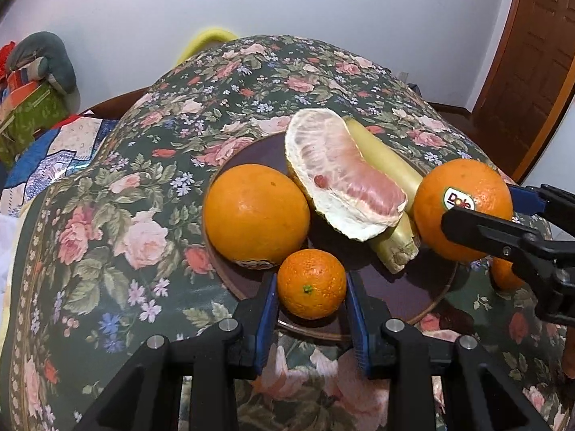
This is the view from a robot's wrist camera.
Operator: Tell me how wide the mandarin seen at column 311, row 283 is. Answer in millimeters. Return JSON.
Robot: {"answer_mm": 31}
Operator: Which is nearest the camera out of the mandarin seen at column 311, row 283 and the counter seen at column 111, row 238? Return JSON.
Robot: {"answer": "mandarin"}
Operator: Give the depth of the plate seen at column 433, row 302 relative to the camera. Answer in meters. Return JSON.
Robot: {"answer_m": 0.136}
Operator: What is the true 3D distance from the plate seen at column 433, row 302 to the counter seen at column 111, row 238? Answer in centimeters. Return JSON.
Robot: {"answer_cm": 22.4}
